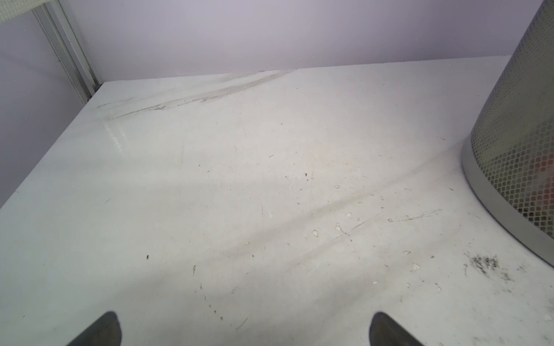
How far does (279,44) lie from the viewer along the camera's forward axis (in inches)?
15.93

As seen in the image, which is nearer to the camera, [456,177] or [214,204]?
[214,204]

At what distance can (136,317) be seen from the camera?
0.495ft

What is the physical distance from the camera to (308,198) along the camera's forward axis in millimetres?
224

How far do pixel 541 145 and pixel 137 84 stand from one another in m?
0.449

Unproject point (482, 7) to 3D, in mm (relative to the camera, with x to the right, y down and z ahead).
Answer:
(287, -217, 400)

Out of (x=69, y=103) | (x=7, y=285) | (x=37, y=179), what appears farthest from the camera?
(x=69, y=103)

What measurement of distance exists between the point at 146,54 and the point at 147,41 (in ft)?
0.068

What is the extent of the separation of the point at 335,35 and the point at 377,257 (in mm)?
334

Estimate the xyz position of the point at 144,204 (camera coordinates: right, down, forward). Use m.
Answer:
(-0.123, 0.027, 0.215)

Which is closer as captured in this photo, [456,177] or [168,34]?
[456,177]

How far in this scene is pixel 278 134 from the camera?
28.9 cm

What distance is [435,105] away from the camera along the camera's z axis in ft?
1.077

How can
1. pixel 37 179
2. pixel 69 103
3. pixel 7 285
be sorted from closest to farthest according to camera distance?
pixel 7 285, pixel 37 179, pixel 69 103

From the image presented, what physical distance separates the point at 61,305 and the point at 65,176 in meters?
0.140

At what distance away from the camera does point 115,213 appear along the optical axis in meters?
0.208

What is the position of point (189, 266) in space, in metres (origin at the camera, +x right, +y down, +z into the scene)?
(-0.066, 0.066, 0.177)

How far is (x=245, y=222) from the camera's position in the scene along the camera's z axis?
0.205m

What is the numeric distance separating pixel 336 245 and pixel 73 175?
0.883 feet

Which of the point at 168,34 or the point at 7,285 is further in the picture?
the point at 168,34

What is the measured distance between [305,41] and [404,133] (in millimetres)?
214

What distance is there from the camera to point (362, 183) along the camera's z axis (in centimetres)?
23.7

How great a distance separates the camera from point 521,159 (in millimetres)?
189
